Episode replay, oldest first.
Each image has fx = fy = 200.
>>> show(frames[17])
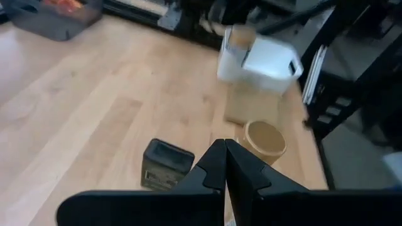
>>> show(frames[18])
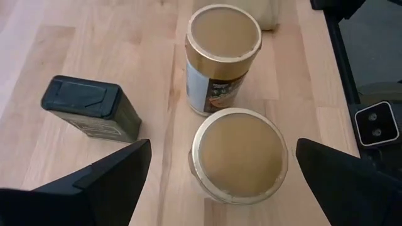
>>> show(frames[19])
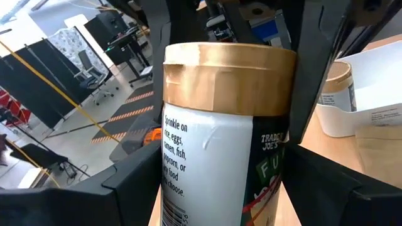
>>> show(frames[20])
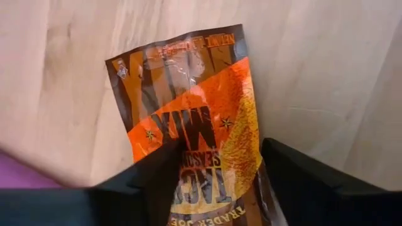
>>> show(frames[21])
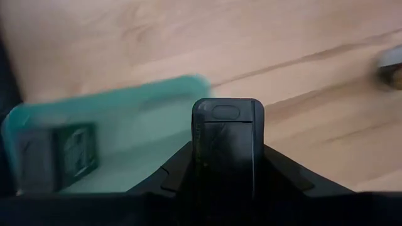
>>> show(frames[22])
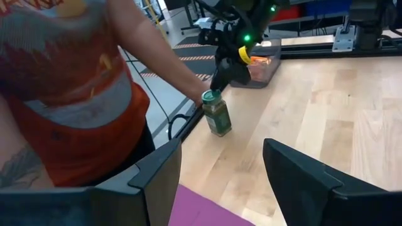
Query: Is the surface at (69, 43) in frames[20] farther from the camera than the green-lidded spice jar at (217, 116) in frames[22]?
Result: no
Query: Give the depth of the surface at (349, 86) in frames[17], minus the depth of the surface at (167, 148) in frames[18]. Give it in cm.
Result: 38.5
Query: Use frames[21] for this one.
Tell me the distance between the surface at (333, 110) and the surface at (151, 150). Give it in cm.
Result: 25.4
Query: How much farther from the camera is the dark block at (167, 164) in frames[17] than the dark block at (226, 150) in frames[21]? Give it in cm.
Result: 15.0
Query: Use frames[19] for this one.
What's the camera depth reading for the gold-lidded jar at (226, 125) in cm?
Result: 7.0
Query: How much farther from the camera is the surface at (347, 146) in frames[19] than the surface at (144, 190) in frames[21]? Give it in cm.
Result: 28.1
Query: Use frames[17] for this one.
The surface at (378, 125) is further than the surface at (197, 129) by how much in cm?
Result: 109.0
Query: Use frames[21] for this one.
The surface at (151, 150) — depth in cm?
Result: 25.7
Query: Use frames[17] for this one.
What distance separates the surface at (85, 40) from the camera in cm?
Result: 47.3
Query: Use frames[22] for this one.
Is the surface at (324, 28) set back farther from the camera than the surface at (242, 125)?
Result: yes
